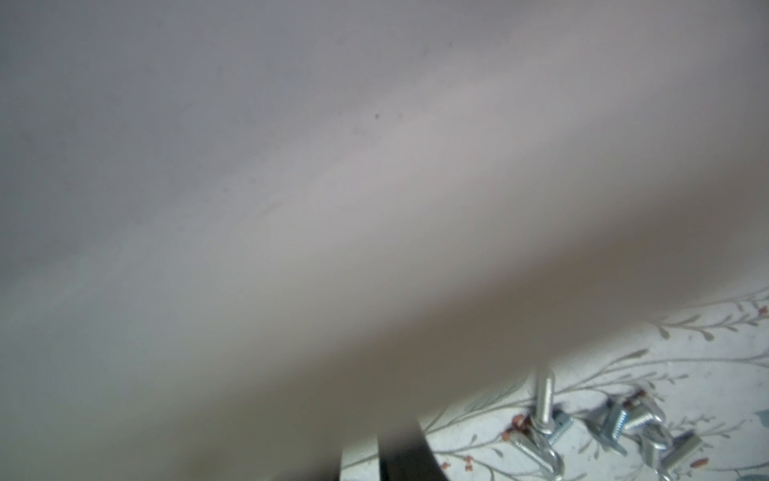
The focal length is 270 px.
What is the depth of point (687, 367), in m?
0.097
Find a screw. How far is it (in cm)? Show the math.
Location: (543, 423)
Endpoints: (543, 367), (543, 434)
Size in pixels = 434 − 367 = 67 px
Physical size ≈ 2.3 cm
Distance from the camera = focal length × physical size / size in pixels = 270 × 2.3 / 67 = 9.3 cm
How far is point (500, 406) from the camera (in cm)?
9.9
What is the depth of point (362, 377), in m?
0.093
